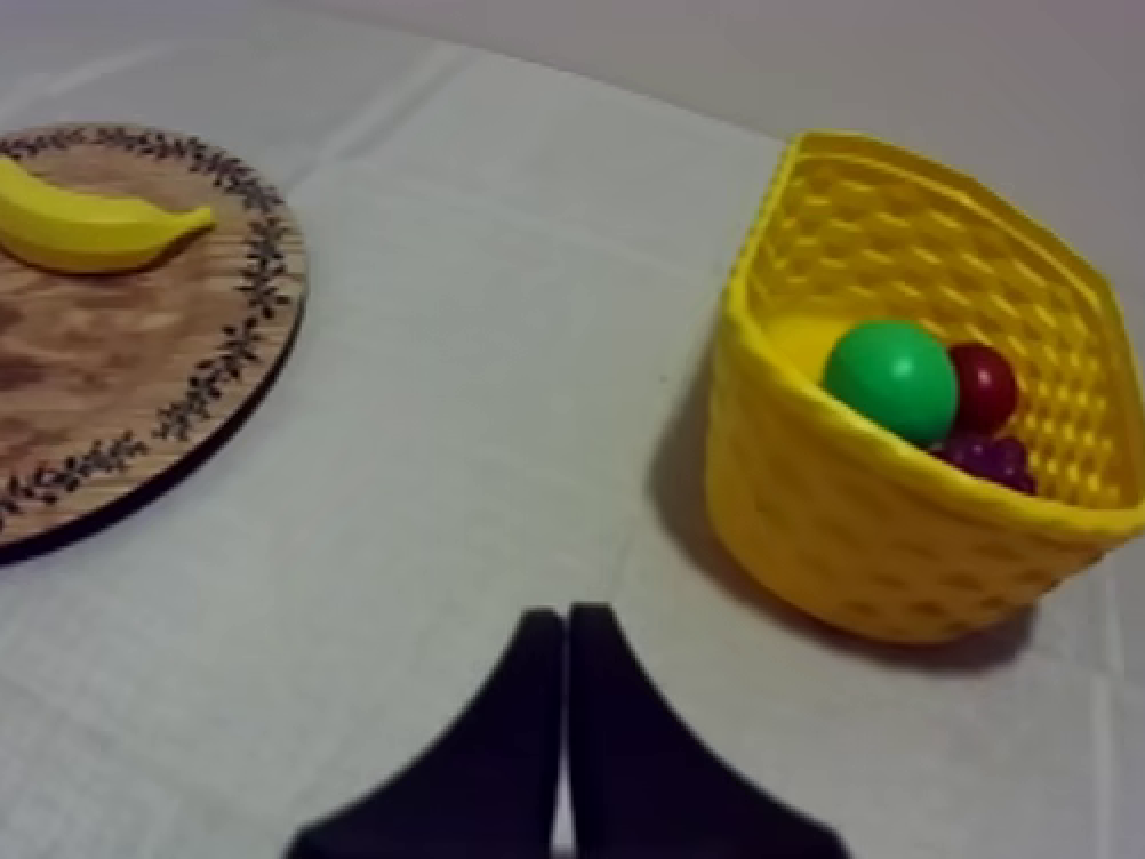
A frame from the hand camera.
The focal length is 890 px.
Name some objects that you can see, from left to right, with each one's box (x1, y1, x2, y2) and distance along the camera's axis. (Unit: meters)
green ball: [823, 320, 958, 445]; 0.367 m
purple toy grapes: [930, 434, 1038, 496]; 0.349 m
red ball: [948, 343, 1019, 434]; 0.397 m

